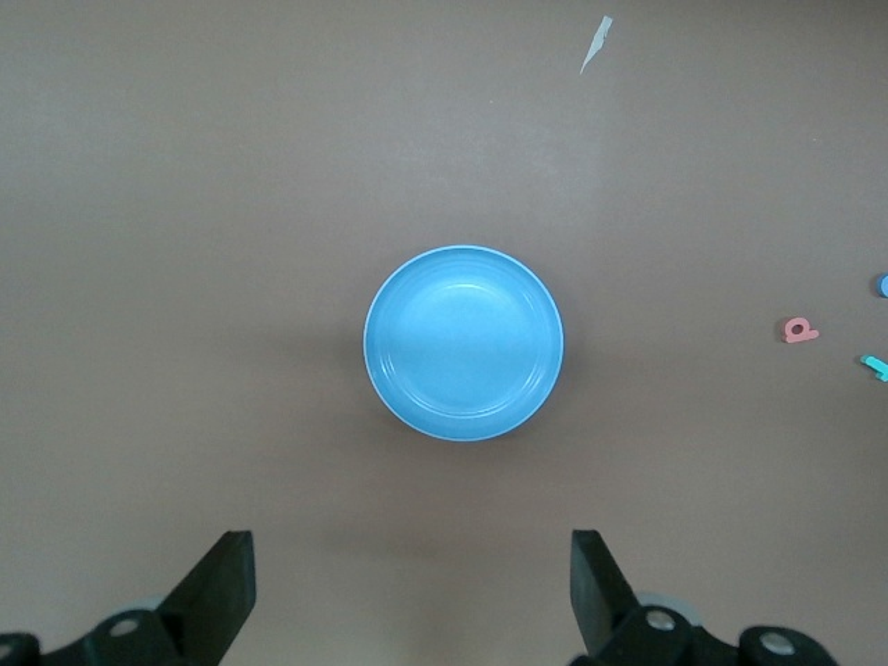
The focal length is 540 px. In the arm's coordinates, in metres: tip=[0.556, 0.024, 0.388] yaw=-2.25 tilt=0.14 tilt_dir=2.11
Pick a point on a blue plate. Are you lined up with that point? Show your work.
Blue plate: at (464, 336)
Going straight down, the gripper lands at: (456, 317)
Gap right in the image ≈ 0.008 m
Gap up in the image ≈ -0.019 m
Image right, in the arm's axes = (cos(yaw), sin(yaw)) = (cos(-2.25), sin(-2.25)) = (-0.628, -0.778)
Image up, in the arm's axes = (-sin(yaw), cos(yaw)) = (0.778, -0.628)
Move = gap right × image right + gap up × image up = 0.008 × (-0.628, -0.778) + (-0.019) × (0.778, -0.628) = (-0.020, 0.006) m
Target = tip + move = (0.556, 0.024) + (-0.020, 0.006) = (0.536, 0.030) m
Length of the move = √((-0.020)² + 0.006²) = 0.021 m
Lined up (within 0.02 m)? 0.021 ≥ 0.02, so no
